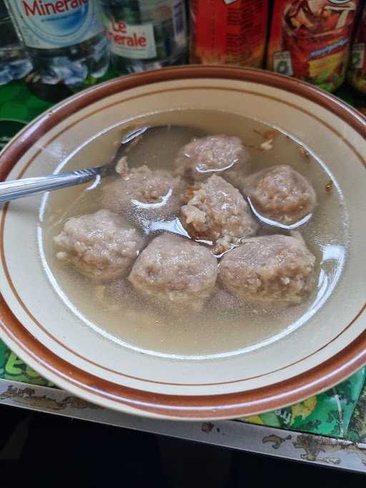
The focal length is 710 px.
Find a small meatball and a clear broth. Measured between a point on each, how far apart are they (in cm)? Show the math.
Small meatball: at (269, 270), depth ≈ 32.1 cm
Clear broth: at (213, 320), depth ≈ 33.0 cm
Offset in the image plane ≈ 3.4 cm
Depth offset = 33.0 - 32.1 = 0.9 cm
Straight-line distance = √(offset in the image plane² + depth offset²) = √(3.4² + 0.9²) = 3.5 cm
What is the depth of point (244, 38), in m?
0.393
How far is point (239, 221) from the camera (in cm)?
34.8
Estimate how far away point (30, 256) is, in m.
0.335
